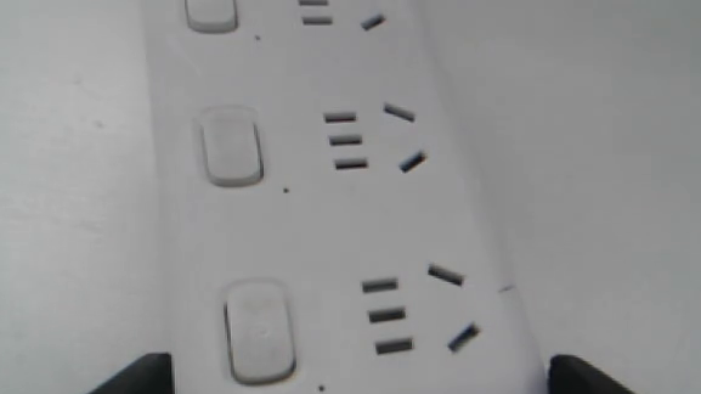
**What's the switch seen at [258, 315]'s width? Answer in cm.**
In reality, the switch seen at [258, 315] is 1.1 centimeters wide.

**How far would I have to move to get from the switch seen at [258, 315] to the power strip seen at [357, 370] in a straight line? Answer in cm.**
Going straight from the switch seen at [258, 315] to the power strip seen at [357, 370] covers 2.1 centimeters.

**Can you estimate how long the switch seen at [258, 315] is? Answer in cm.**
The longest side of the switch seen at [258, 315] is approximately 2.0 centimeters.

